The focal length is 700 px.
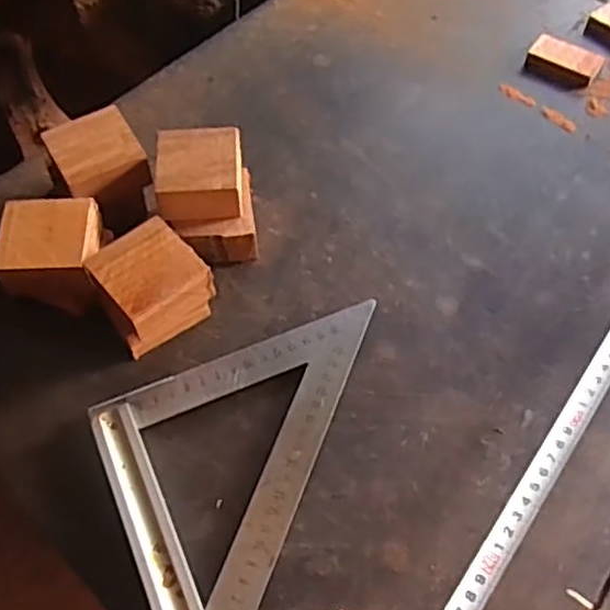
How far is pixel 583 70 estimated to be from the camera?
1.898 ft

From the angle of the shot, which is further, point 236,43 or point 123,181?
point 236,43

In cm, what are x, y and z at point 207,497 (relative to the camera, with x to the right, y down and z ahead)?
(-5.6, 11.2, 39.4)

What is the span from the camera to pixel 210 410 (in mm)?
423

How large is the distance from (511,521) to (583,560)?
0.05m

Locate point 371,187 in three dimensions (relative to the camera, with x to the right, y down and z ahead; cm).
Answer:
(4.8, -8.5, 52.0)

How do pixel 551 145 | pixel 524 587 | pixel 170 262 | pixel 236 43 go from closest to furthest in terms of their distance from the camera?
pixel 524 587, pixel 170 262, pixel 551 145, pixel 236 43

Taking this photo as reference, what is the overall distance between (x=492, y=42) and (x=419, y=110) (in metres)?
0.10

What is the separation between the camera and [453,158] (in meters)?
0.53

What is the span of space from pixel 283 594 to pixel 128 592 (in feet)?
0.27

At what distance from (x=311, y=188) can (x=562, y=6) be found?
0.30 metres

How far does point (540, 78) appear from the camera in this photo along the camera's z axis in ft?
1.91

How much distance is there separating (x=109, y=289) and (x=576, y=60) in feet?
1.37

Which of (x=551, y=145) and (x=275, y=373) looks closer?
(x=275, y=373)

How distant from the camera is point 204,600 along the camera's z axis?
35.8 cm

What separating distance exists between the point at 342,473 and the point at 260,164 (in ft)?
0.82

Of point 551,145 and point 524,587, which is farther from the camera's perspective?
point 551,145

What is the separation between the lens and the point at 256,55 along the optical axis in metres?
0.60

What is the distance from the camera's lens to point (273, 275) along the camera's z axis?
47.8cm

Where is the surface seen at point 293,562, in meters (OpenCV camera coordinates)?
(-0.006, 0.141, 0.371)

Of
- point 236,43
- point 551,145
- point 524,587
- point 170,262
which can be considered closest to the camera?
point 524,587

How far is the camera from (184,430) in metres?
0.42

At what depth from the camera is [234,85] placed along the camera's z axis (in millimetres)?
580
